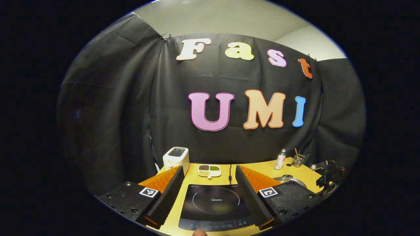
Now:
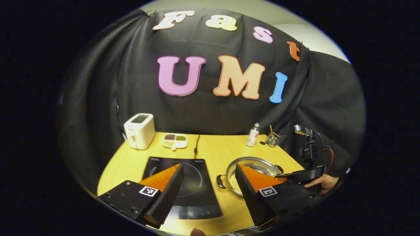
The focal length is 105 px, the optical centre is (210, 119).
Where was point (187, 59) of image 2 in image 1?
[217, 96]
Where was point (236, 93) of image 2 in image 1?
[263, 125]
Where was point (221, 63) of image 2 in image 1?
[248, 97]
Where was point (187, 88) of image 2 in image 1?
[219, 124]
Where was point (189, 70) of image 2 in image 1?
[220, 107]
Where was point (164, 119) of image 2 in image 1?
[197, 152]
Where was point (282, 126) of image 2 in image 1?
[305, 146]
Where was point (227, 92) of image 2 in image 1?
[255, 125]
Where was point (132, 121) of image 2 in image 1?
[169, 154]
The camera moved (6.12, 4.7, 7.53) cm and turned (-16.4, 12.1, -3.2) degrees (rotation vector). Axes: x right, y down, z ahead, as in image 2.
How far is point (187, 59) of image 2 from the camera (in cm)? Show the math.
Same point in image 1: (217, 96)
Lens distortion: too large to triangulate
Estimated depth ≈ 53.1 cm
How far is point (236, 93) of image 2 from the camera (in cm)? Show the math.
Same point in image 1: (263, 125)
Lens distortion: too large to triangulate
Estimated depth ≈ 65.8 cm
